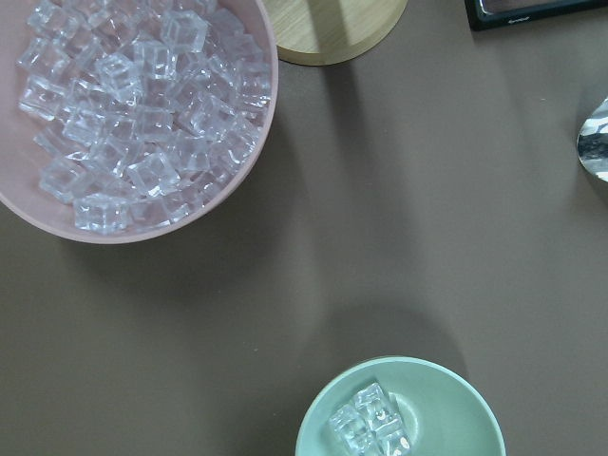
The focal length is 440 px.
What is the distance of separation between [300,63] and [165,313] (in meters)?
0.228

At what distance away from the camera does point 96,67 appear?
31.1cm

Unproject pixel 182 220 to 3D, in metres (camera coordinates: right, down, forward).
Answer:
(-0.071, -0.003, 0.257)

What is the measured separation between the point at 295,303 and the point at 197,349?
0.087 m

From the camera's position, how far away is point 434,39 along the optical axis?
34.9 cm

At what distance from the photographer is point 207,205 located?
0.839ft

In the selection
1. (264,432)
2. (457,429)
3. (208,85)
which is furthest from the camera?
(264,432)

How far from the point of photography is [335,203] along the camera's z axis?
34.9cm

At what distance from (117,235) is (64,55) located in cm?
14.4

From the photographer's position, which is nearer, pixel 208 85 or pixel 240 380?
pixel 208 85

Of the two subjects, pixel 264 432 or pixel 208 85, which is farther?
pixel 264 432

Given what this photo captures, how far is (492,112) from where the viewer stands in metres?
0.345

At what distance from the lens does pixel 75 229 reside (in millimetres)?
270

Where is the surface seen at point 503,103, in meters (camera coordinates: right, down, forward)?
(0.155, -0.097, 0.345)

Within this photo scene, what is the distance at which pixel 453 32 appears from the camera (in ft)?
1.144

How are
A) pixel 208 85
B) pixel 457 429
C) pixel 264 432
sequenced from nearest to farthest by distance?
pixel 208 85 → pixel 457 429 → pixel 264 432

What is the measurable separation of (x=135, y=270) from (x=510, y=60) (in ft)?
1.124

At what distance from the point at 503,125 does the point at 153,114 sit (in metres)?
0.265

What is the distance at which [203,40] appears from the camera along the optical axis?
300 millimetres

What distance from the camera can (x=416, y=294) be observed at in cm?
34.4

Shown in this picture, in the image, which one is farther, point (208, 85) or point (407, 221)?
point (407, 221)

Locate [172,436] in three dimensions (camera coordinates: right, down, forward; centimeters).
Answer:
(-10.6, 16.7, 35.0)

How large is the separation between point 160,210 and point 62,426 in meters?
0.212
